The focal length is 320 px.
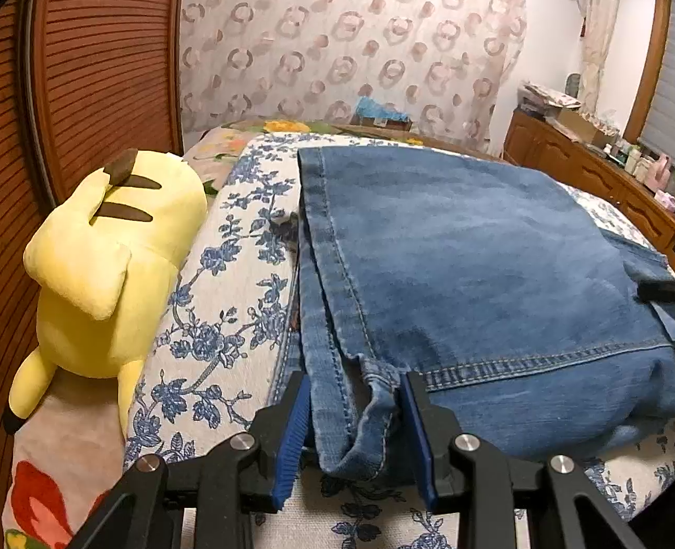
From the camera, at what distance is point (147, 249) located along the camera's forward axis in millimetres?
393

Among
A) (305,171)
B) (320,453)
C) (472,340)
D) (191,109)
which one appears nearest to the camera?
(320,453)

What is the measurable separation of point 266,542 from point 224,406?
0.204ft

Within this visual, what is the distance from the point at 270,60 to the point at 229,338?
200.5 centimetres

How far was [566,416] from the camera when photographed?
10.7 centimetres

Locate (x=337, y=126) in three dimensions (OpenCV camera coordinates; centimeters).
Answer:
(-0.8, -67.3, 136.0)

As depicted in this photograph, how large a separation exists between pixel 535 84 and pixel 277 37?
1694 mm

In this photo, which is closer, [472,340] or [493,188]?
[472,340]

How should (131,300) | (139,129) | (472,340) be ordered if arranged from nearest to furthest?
1. (472,340)
2. (131,300)
3. (139,129)

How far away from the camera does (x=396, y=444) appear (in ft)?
0.323

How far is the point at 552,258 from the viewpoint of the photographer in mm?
181

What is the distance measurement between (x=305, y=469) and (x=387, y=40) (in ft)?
7.035

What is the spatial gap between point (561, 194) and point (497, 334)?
8.04 inches

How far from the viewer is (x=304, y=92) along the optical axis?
1.774m

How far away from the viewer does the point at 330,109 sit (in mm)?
1867

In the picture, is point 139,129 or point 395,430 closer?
point 395,430

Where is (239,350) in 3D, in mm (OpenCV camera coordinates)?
(-48, 36, 151)

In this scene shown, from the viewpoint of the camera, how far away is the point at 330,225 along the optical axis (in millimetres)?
195

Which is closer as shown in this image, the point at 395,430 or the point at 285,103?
the point at 395,430

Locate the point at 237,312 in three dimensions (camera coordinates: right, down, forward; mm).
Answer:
(-54, 20, 168)

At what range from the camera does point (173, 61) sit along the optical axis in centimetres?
84.4

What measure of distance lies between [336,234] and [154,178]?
1.297ft

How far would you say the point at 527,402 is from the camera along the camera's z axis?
113mm
